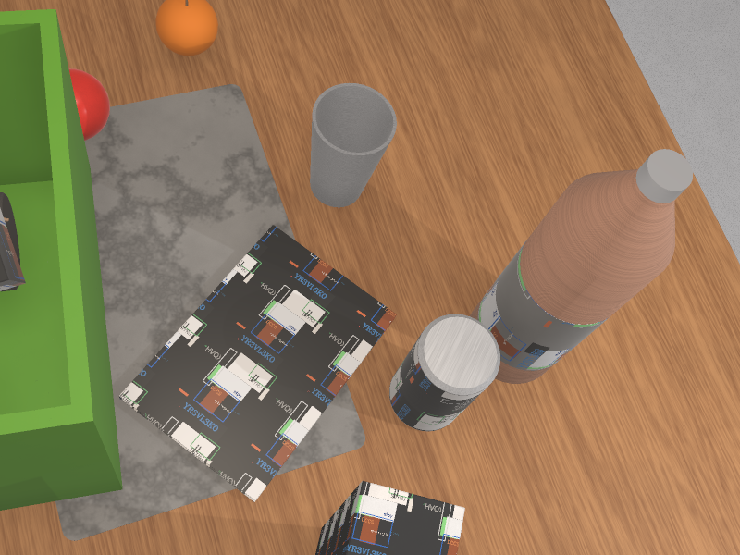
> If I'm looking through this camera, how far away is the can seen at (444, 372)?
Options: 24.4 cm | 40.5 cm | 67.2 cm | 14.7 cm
67.2 cm
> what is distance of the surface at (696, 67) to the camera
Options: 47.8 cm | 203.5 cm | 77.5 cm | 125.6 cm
203.5 cm
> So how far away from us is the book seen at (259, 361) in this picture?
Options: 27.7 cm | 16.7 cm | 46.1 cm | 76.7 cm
76.7 cm
